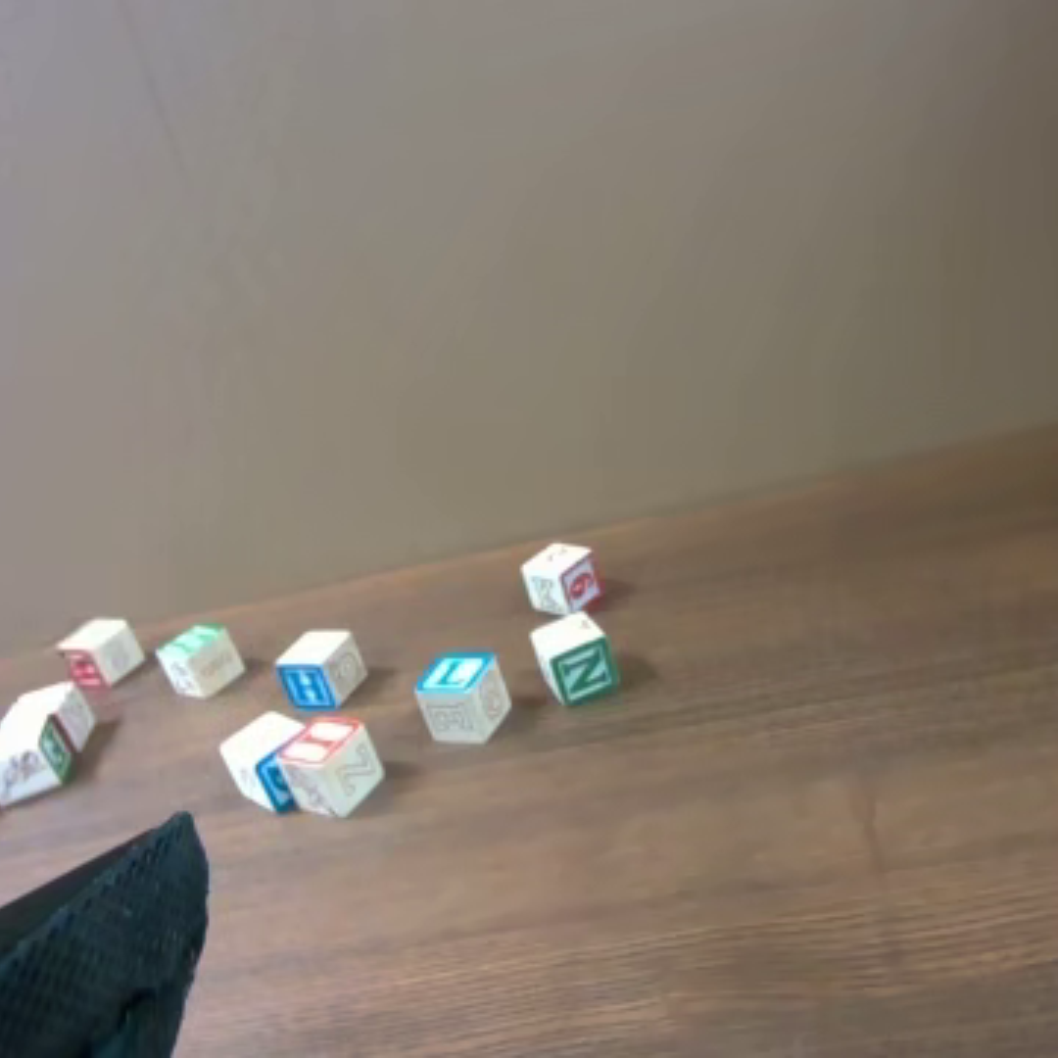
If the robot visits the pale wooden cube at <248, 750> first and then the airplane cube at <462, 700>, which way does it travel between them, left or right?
Right
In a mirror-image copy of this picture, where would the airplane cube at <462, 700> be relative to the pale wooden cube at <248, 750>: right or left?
Left
